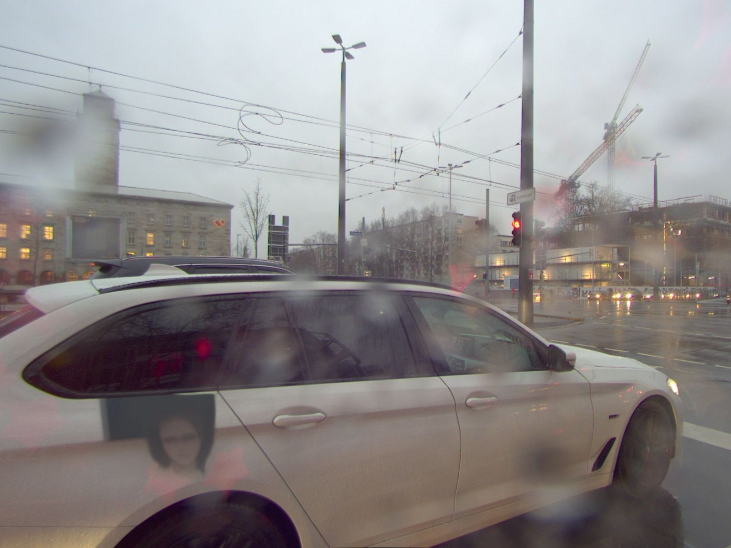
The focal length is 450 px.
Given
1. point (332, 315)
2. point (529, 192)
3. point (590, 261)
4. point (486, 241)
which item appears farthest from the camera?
point (590, 261)

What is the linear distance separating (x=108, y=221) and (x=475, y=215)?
45.6m

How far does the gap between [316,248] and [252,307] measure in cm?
43

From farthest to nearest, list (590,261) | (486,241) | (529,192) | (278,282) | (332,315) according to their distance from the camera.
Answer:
(590,261) > (486,241) > (529,192) > (332,315) > (278,282)

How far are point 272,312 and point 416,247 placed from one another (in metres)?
51.7

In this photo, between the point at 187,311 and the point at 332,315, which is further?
the point at 332,315

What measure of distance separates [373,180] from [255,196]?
591 centimetres

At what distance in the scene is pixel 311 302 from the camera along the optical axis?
2210mm

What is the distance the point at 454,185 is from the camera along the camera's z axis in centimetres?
1505

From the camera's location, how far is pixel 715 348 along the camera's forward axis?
30.0 ft

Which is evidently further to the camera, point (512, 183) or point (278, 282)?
point (512, 183)

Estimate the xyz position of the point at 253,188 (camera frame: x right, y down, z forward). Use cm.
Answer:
(-548, -403, 2240)

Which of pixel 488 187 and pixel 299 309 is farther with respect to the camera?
pixel 488 187

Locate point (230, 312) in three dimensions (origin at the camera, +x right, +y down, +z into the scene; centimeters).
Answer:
(-59, 17, 202)

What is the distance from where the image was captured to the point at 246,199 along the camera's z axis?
22176mm

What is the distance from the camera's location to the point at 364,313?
2.36 m

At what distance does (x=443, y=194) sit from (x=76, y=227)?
4557 centimetres

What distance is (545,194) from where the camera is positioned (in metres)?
14.1

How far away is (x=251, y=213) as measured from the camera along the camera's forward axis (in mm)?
22075

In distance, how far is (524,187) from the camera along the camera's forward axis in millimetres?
14330

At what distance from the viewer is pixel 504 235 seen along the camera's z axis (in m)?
14.8

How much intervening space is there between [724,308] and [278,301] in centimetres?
4530

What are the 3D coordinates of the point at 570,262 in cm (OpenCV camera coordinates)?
(3576, -187, 7656)
